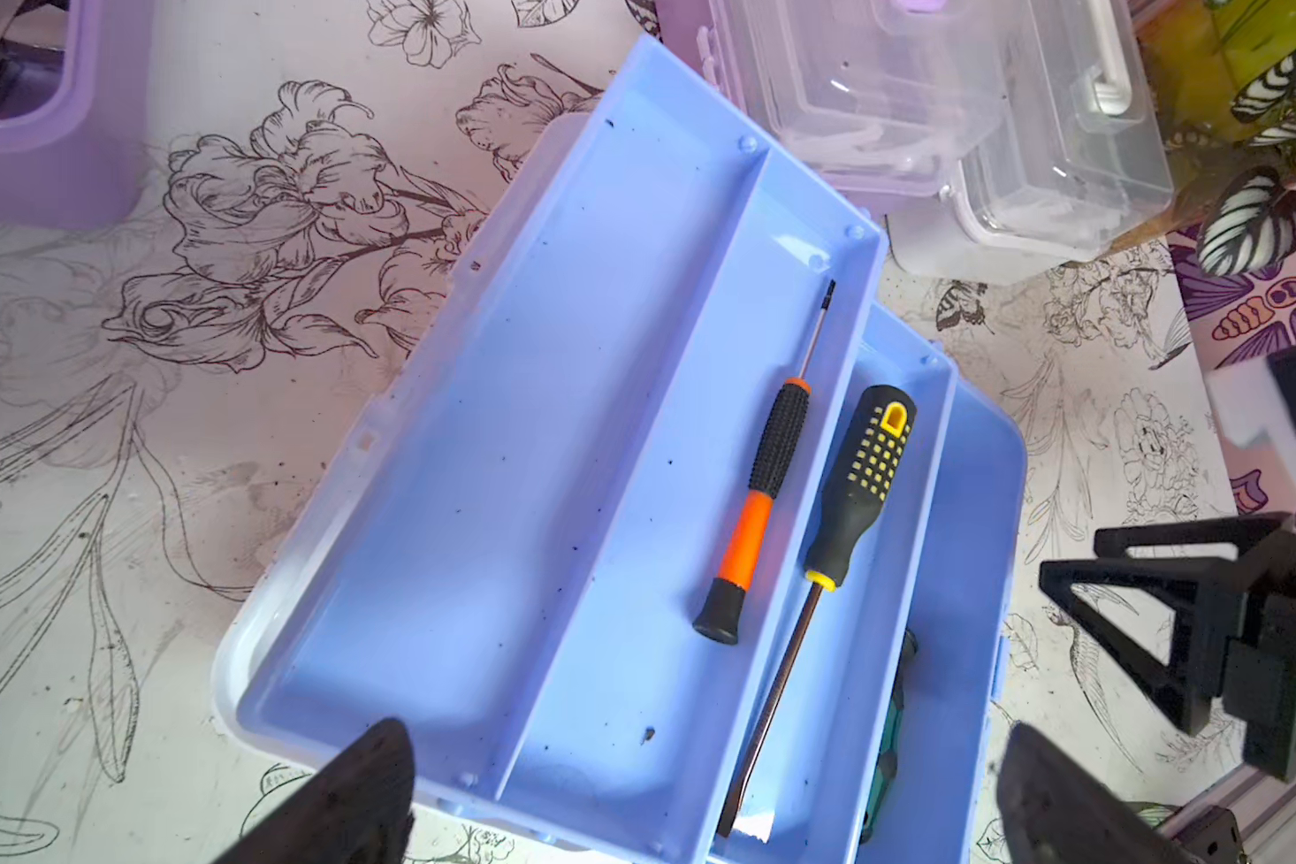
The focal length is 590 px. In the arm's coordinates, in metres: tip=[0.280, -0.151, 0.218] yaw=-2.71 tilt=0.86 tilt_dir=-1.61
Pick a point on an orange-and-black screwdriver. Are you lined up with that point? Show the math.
Orange-and-black screwdriver: pixel (716, 623)
Spot straight below the gripper: (558, 681)
Gap right in the picture ≈ 0.050 m
Gap up in the picture ≈ 0.015 m
Picture right, in the arm's axes = (cos(yaw), sin(yaw)) = (cos(-2.71), sin(-2.71)) = (-0.908, -0.418)
Picture up, in the arm's axes = (-sin(yaw), cos(yaw)) = (0.418, -0.908)
Move = gap right × picture right + gap up × picture up = 0.050 × (-0.908, -0.418) + 0.015 × (0.418, -0.908) = (-0.039, -0.035) m
Target = tip + move = (0.280, -0.151) + (-0.039, -0.035) = (0.241, -0.186) m
Length of the move = √((-0.039)² + (-0.035)²) = 0.052 m
Lined up (within 0.02 m)? 0.052 ≥ 0.02, so no
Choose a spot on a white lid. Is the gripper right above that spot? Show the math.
White lid: pixel (852, 48)
Spot straight below the gripper: (558, 681)
Gap right in the picture ≈ 0.131 m
Gap up in the picture ≈ 0.283 m
Picture right, in the arm's axes = (cos(yaw), sin(yaw)) = (cos(-2.71), sin(-2.71)) = (-0.908, -0.418)
Picture up, in the arm's axes = (-sin(yaw), cos(yaw)) = (0.418, -0.908)
Move = gap right × picture right + gap up × picture up = 0.131 × (-0.908, -0.418) + 0.283 × (0.418, -0.908) = (-0.001, -0.312) m
Target = tip + move = (0.280, -0.151) + (-0.001, -0.312) = (0.279, -0.463) m
Length of the move = √((-0.001)² + (-0.312)²) = 0.312 m
Lined up (within 0.02 m)? 0.312 ≥ 0.02, so no
